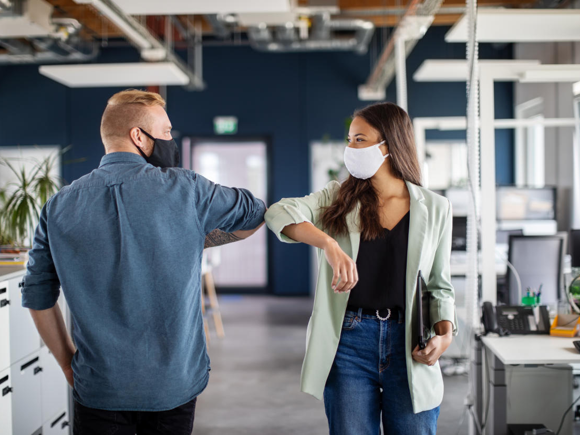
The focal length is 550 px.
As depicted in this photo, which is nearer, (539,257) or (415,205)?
(415,205)

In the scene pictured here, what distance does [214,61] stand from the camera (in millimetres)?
8665

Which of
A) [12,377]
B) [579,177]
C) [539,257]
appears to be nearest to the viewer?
[12,377]

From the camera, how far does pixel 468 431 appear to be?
10.9ft

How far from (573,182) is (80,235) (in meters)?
6.19

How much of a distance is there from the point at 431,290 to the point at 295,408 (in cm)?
250

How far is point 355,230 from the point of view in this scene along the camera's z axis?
1610 mm

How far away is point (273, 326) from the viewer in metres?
6.47

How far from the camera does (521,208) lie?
20.7 feet

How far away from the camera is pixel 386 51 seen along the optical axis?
6270mm

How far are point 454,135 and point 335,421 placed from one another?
7440 millimetres

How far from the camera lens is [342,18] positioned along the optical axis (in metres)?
6.79

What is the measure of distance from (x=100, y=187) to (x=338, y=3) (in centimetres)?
648

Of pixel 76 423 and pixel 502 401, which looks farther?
pixel 502 401

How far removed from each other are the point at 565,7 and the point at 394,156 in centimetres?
580

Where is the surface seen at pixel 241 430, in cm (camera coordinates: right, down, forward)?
(-31, 136, 348)

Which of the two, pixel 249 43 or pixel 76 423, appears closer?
pixel 76 423

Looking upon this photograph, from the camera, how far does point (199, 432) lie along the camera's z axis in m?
3.43

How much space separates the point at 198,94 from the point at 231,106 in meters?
0.56

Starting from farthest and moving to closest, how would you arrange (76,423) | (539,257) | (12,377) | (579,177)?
(579,177)
(539,257)
(12,377)
(76,423)

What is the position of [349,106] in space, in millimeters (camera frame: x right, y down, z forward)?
(931, -1737, 8560)

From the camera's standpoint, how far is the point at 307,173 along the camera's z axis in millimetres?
8632

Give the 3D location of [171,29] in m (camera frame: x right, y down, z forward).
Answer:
(-1.64, -2.59, 7.50)
